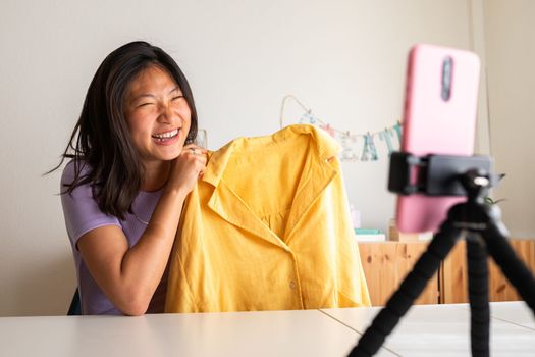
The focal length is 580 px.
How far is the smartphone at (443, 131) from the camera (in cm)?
39.6
